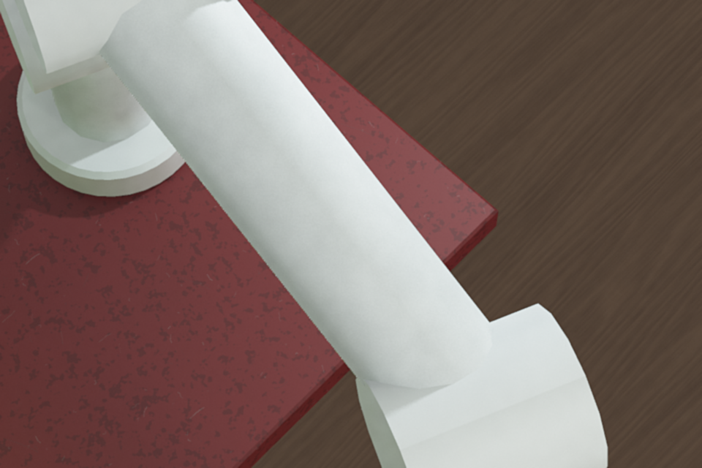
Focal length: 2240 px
The spot at pixel (548, 446) is at a depth of 1.1 metres.
From the camera's viewpoint, the farther of the spot at pixel (355, 406) and the spot at pixel (342, 116) is the spot at pixel (355, 406).
From the viewpoint of this photo, the spot at pixel (121, 0) is 1.1 metres away.
From where the picture was taken, the spot at pixel (189, 265) is about 1.5 metres away.
distance from the spot at pixel (355, 406) to the spot at pixel (189, 265) is roughly 0.9 metres
From the lens, the spot at pixel (611, 83) is about 2.6 metres away.
In this image, the depth of the spot at pixel (599, 106) is roughly 2.6 metres.
